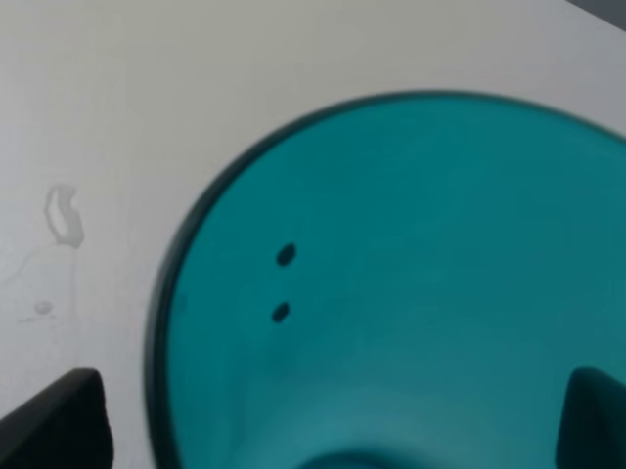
Could you estimate how much farther the point at (502, 36) is from the camera than the point at (123, 340) (mm)? Answer in JSON.
=> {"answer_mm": 101}
Depth order question: does the point at (448, 426) come after the point at (172, 126) going away from the camera? Answer in JSON.
=> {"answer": false}
Which one is closer up, the point at (100, 159) or the point at (582, 21)? Answer in JSON.
=> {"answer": "point at (100, 159)"}
what depth is the point at (248, 105) at
Answer in mm. Answer in JSON.
=> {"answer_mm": 234}
Calculate the distance from the point at (248, 105) to the point at (448, 426). Answer in mm. Answer in JSON.
=> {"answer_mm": 139}
Can you measure the point at (172, 126) to the point at (582, 21) (mm)? Answer in JSON.
=> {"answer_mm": 202}
The point at (100, 159) from the point at (123, 340), distance (mm)? Answer in JSON.
=> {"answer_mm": 70}
